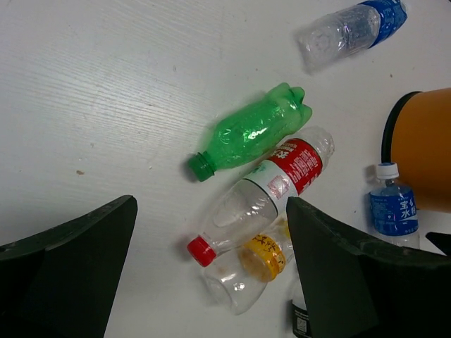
In this photo, the way the blue-labelled bottle at column 392, row 201 must go, left or right, to reach the yellow label at column 261, row 249 is left.
direction to move the blue-labelled bottle at column 392, row 201 to reach the green bottle at column 246, row 134, left or right: left
the on-screen vertical direction for getting the yellow label at column 261, row 249 to the green bottle at column 246, row 134 is up
Vertical direction in the photo, the green bottle at column 246, row 134 to the blue-labelled bottle at column 392, row 201: down.
